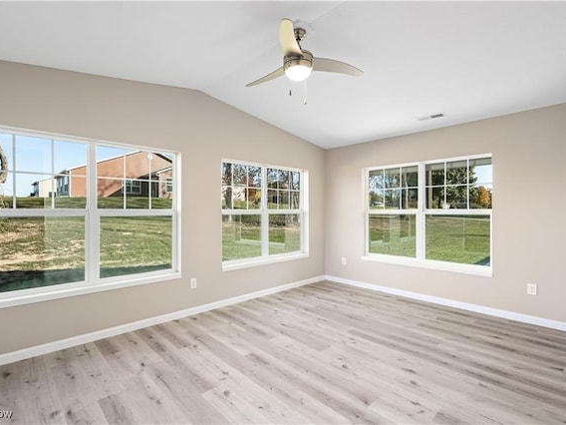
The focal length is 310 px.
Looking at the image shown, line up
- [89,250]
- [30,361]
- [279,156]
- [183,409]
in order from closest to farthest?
[183,409] → [30,361] → [89,250] → [279,156]

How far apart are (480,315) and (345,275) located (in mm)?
2110

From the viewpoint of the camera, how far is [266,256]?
4.96 meters

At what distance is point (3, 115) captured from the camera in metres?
2.65

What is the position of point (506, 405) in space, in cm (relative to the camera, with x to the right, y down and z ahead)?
(154, 133, 216)

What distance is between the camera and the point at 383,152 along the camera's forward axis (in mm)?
5012

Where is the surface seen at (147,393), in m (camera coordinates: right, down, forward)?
(-0.99, 1.33, 2.24)

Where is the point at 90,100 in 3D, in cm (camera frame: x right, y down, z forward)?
(-197, -114, 310)

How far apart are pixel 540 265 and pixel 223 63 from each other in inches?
164

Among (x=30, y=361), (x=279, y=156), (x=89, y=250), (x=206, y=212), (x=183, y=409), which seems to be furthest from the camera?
(x=279, y=156)

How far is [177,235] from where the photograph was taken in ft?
12.6

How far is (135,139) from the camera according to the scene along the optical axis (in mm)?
3446

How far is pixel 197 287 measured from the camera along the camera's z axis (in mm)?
3979

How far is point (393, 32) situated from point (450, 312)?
337cm

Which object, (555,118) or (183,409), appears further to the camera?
(555,118)

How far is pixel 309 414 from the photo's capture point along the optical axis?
2.04m

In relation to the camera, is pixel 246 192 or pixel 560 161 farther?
pixel 246 192

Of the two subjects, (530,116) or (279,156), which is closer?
(530,116)

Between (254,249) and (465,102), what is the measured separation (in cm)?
337

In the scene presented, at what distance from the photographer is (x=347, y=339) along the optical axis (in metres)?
3.20

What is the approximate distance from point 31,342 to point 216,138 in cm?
295

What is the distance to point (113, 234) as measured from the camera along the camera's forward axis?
3402mm

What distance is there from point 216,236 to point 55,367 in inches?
84.3
